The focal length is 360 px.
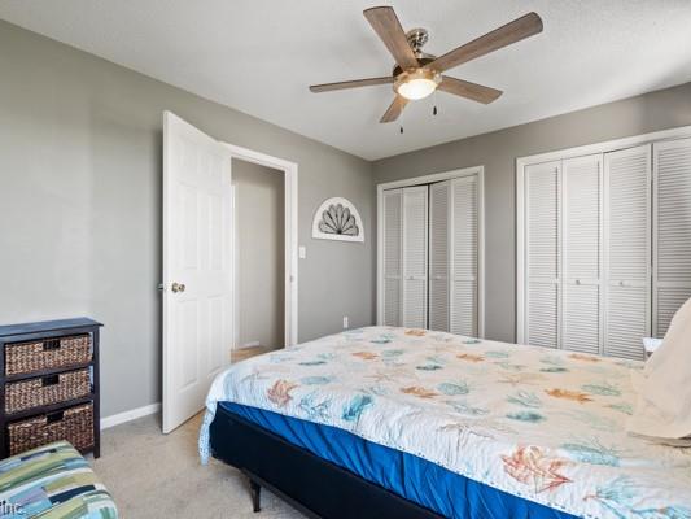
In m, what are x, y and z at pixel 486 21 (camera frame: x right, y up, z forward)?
(0.79, 1.34, 2.02)

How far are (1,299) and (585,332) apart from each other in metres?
4.24

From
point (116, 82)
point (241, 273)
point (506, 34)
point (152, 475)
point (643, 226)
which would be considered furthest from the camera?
point (241, 273)

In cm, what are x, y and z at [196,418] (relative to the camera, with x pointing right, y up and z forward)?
(-111, -118, 262)

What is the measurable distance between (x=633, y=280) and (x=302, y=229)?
2968 mm

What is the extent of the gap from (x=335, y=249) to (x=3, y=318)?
2900 mm

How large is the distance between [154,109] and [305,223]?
1.73m

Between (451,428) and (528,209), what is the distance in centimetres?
293

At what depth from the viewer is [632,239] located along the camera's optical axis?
2.95m

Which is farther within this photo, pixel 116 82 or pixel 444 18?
pixel 116 82

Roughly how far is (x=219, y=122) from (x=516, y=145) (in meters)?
2.80

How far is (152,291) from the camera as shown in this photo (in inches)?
102

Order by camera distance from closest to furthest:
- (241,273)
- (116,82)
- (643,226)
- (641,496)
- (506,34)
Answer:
(641,496)
(506,34)
(116,82)
(643,226)
(241,273)

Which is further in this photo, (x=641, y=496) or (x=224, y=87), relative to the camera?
(x=224, y=87)

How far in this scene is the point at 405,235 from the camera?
14.3 ft

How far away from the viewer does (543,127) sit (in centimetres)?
336

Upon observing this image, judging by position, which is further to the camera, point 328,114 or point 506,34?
point 328,114

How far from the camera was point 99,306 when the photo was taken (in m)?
2.34

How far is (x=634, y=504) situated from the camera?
0.81m

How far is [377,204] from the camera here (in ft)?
15.2

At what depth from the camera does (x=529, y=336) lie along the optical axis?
343cm

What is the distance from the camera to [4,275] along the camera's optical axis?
6.50 feet

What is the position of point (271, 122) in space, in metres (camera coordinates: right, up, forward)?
(-0.72, 1.32, 3.43)
